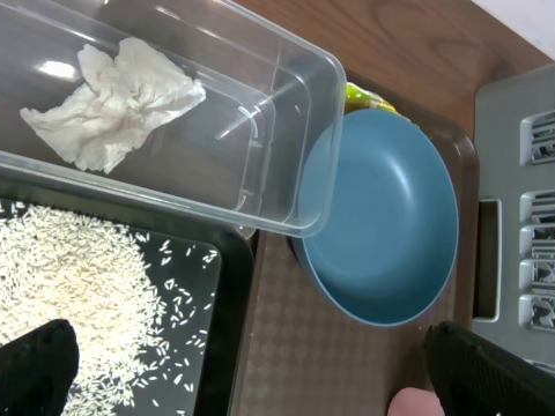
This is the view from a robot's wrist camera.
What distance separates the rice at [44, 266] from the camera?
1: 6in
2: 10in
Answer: 2
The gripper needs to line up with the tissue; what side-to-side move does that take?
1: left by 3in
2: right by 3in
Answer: 1
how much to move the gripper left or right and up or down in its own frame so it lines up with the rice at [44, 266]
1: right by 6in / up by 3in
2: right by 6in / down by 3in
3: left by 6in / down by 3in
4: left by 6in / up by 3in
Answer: 3
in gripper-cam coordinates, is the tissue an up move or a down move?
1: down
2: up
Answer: 2
